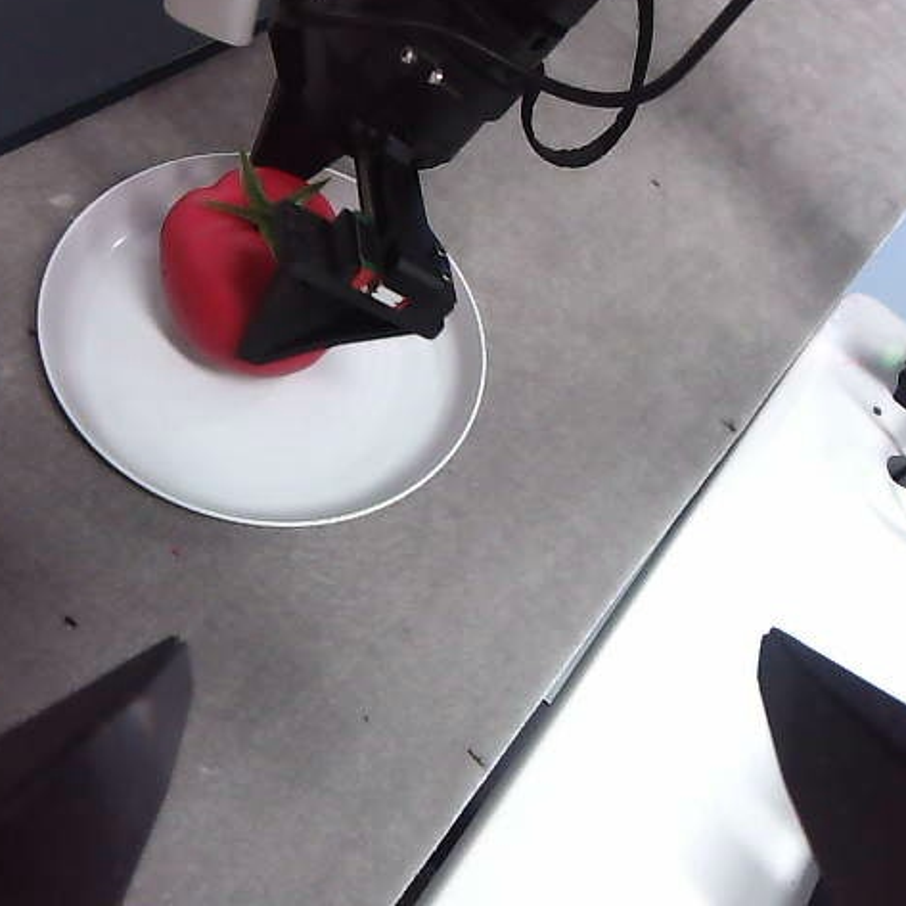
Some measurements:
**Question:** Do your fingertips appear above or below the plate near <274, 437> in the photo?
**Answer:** In the photo, the fingertips are below the plate near <274, 437>.

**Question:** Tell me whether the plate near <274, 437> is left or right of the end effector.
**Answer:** From the hand's current position, the plate near <274, 437> is to the left.

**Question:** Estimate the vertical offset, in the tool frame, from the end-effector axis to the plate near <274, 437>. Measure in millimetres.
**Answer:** The TCP, moving up or down in the tool frame to center on the plate near <274, 437>, needs to go 54 millimetres down.

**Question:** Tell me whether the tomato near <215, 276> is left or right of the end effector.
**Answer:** From the hand's current position, the tomato near <215, 276> is to the left.

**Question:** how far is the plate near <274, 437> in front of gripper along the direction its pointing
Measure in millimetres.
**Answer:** Projected onto the approach axis, the distance from the fingertips to the plate near <274, 437> comes to 242 millimetres.

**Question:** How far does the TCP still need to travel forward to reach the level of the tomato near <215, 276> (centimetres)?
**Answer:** Only counting the approach direction, the tomato near <215, 276> is forward of the fingertip plane by 22.4 centimetres.

